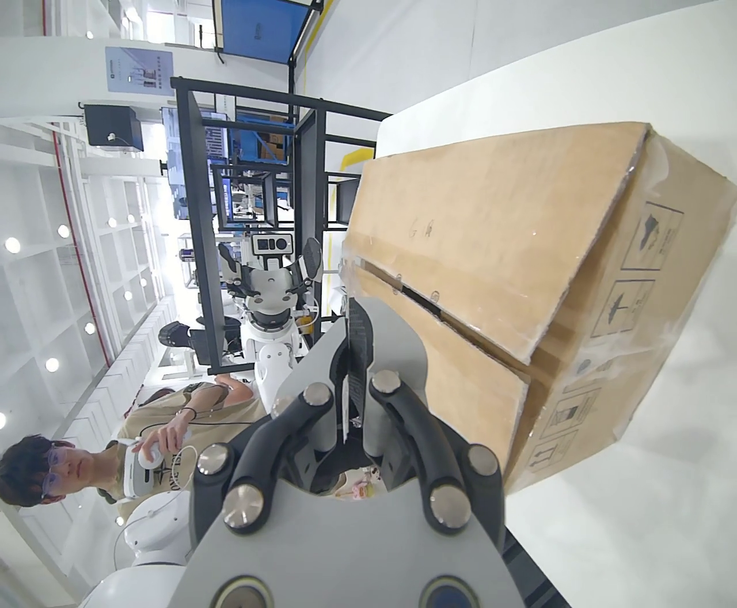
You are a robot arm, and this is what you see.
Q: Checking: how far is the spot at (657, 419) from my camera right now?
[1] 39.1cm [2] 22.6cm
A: [2]
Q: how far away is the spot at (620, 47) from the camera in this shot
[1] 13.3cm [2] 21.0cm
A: [2]
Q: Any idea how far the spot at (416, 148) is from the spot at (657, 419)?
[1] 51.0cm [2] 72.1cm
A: [1]
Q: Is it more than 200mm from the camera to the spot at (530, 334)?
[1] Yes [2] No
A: [2]
